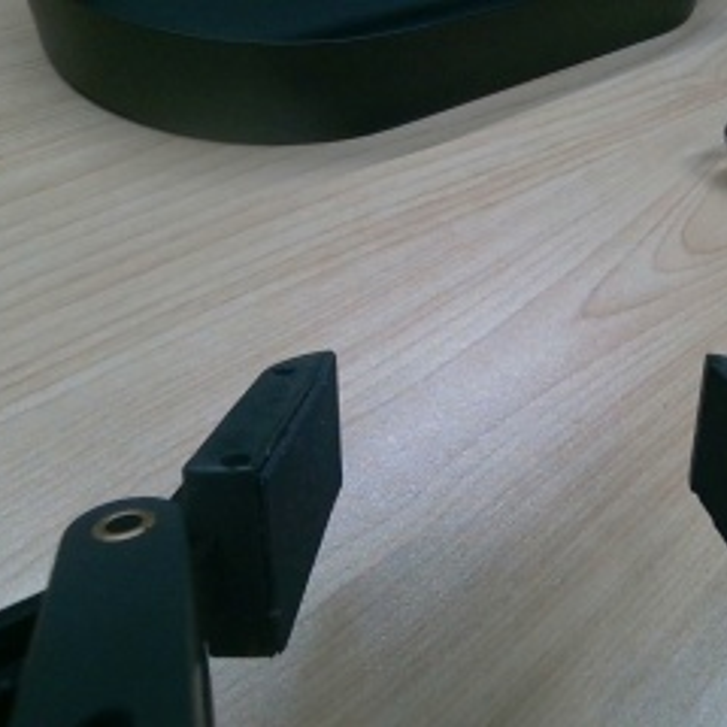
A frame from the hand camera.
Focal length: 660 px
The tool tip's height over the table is 26 mm.
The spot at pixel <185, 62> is 22 mm above the table.
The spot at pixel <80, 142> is 0 mm above the table.
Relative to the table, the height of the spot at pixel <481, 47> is 18 mm.
